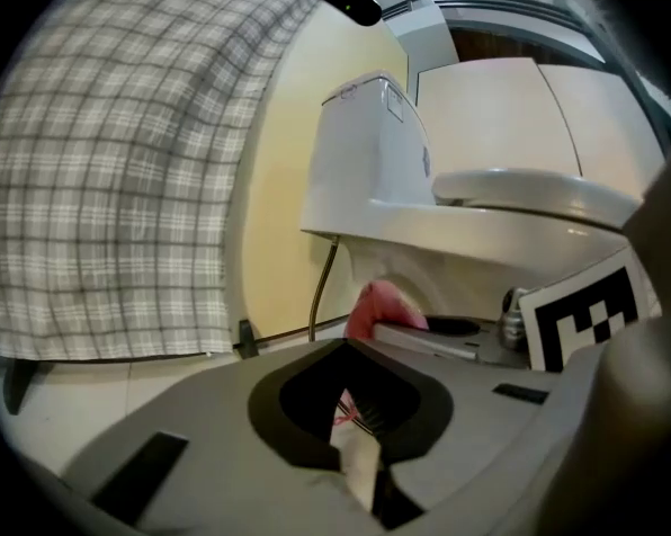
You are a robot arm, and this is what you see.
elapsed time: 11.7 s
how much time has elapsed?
11.7 seconds have elapsed.

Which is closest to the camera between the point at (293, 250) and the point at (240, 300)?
the point at (240, 300)

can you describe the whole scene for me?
it's a wide, distorted view of a bathroom, with a white toilet in front of a pale wall and white panels. a grey and white plaid cloth hangs on the left over a light tiled floor. grey and black gripper parts fill the bottom, along with a black and white square marker and something pinkish-red near the toilet's base.

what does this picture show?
a fisheye view of a bathroom with a white toilet, a grey plaid cloth hanging on the left, and part of a grey gripper in the foreground.

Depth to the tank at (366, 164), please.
21.7 cm

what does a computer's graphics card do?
it processes and renders the images that get shown on the screen.

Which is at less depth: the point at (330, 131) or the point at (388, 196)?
the point at (388, 196)

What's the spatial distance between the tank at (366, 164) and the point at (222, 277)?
33.3 cm

